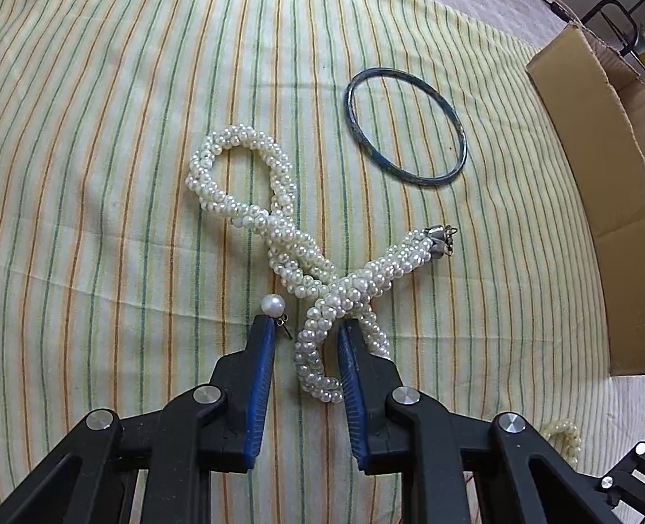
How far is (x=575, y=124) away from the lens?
7.40 inches

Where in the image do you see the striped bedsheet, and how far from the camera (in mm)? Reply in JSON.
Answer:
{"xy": [15, 163], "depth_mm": 97}

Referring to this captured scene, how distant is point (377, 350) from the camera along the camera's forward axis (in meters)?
0.12

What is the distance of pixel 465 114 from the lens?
178 millimetres

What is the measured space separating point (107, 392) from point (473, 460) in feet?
0.36

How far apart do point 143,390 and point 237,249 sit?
5.9cm

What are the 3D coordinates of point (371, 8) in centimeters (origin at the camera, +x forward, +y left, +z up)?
(18.2, -3.4, 16.0)

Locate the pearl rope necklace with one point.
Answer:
(302, 243)

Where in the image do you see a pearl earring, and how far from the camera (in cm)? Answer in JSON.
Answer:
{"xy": [272, 305], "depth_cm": 11.9}

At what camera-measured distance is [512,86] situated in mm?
206

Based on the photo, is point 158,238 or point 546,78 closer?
point 158,238

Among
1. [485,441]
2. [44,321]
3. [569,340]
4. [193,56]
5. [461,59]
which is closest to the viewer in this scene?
[485,441]

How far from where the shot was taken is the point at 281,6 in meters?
0.16

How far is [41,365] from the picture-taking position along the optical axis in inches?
3.47

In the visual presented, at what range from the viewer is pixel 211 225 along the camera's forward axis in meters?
0.12

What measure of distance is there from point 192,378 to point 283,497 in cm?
5.5

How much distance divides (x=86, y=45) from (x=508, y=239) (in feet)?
0.76

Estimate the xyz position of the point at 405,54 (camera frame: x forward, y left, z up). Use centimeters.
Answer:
(17.6, -5.0, 11.9)

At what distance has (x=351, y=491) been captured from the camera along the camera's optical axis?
0.11 m

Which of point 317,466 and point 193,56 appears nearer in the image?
point 317,466
